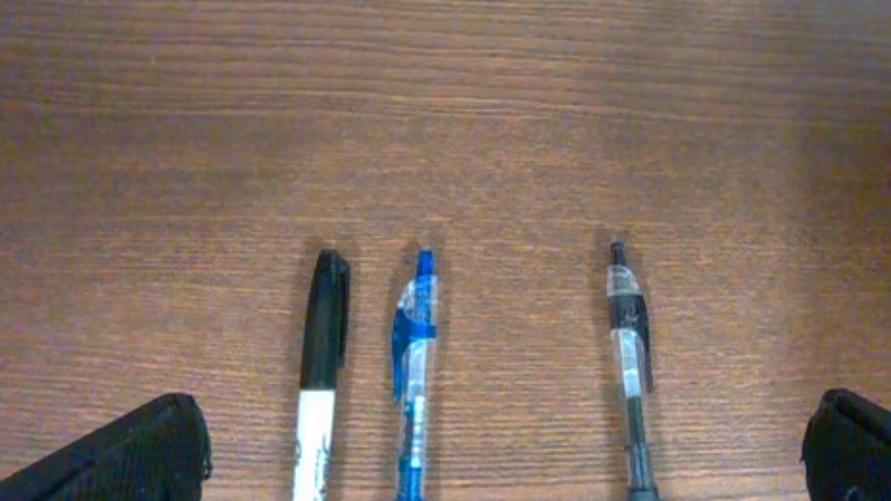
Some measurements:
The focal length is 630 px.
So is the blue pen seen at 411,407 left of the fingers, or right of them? Left
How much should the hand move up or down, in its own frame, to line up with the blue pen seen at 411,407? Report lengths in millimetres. Down by 89 mm
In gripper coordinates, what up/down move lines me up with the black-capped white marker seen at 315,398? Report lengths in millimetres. Down by 82 mm
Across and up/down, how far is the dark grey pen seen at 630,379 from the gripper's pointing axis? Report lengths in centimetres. Right by 4.3 cm and down by 8.4 cm
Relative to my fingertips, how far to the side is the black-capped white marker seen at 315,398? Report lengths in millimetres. Left by 69 mm
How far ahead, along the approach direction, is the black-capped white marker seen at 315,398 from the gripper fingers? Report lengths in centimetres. Around 9.4 cm
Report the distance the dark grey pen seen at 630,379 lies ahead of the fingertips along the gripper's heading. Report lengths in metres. Around 0.106 m
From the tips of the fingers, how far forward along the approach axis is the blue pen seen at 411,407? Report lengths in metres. Around 0.096 m
